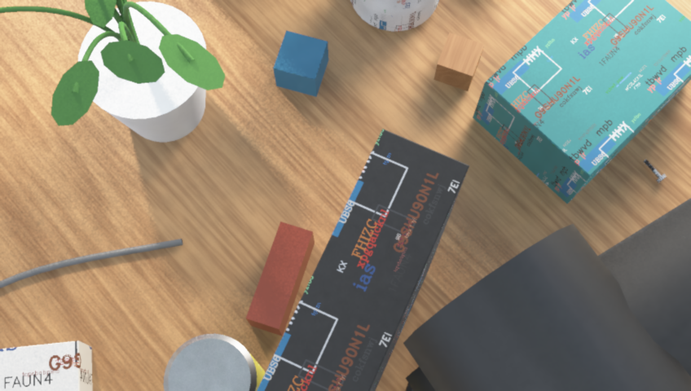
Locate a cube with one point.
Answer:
(301, 63)

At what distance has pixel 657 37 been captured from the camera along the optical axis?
751 millimetres

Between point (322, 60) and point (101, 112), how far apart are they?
0.209 metres

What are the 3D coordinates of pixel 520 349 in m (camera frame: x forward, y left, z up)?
(0.318, -0.062, -0.055)

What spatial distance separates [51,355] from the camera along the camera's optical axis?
2.343 feet

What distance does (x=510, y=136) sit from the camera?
779 mm

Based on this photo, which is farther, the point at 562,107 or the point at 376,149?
the point at 562,107

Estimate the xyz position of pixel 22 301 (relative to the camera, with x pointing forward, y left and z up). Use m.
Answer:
(0.766, 0.277, -0.091)

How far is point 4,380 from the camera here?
0.709 meters

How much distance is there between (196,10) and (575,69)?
1.169ft

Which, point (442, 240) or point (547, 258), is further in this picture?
point (442, 240)

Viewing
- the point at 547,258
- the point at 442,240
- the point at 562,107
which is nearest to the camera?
the point at 547,258

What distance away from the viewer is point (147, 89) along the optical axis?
0.722 metres

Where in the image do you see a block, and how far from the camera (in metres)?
(280,278), 0.731 metres

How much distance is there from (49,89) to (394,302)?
1.589 ft

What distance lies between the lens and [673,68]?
74.2 cm

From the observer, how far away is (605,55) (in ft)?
2.447

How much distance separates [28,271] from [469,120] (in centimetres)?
41.1

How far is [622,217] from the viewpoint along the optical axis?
786mm
